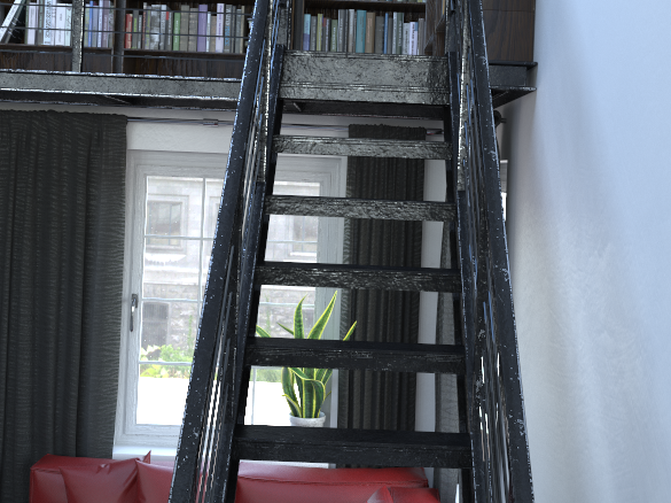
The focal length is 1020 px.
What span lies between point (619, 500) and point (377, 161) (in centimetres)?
328

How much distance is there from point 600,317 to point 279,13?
1.48 metres

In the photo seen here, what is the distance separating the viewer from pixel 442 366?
2491mm

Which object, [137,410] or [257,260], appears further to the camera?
[137,410]

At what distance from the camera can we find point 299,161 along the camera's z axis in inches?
217

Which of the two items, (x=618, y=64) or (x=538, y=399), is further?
(x=538, y=399)

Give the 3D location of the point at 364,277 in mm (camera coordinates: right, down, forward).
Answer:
(75, 66, 2660)

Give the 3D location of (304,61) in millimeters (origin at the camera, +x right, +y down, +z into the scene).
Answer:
(-101, -615, 3259)

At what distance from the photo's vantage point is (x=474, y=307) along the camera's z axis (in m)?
2.44

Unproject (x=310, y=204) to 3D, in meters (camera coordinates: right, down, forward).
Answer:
(-0.07, -0.13, 2.83)

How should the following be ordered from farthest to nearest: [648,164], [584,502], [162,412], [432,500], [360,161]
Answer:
1. [162,412]
2. [360,161]
3. [432,500]
4. [584,502]
5. [648,164]

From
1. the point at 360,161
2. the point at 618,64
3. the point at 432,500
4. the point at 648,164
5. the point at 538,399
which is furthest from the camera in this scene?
the point at 360,161

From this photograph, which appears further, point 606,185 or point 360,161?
point 360,161

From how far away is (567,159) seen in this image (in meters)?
2.77

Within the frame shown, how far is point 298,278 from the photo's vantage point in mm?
2663

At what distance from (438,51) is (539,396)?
1.47m

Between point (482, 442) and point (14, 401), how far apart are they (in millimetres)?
3813

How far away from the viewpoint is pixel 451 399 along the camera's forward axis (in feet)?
15.9

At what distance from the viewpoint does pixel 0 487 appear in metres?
5.45

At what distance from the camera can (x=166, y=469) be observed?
4.99m

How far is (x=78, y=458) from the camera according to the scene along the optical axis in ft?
17.3

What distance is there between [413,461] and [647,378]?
591 millimetres

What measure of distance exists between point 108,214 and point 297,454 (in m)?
3.25
